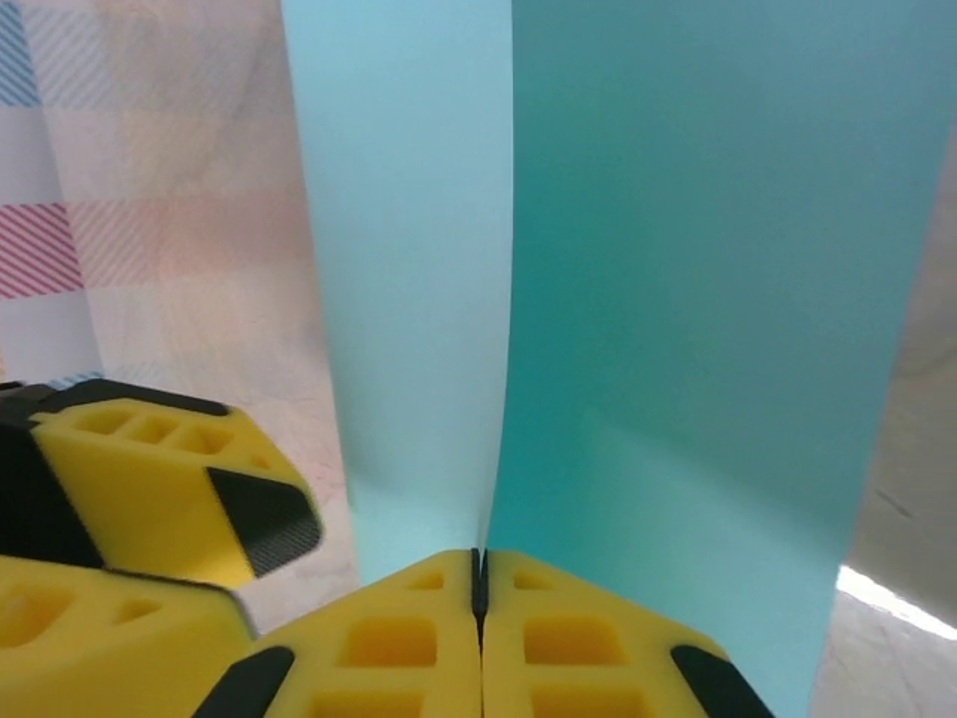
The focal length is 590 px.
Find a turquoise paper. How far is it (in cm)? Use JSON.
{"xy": [725, 160], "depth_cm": 8.8}
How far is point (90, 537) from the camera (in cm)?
13.1
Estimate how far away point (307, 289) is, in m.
0.202
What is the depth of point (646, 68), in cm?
9.5
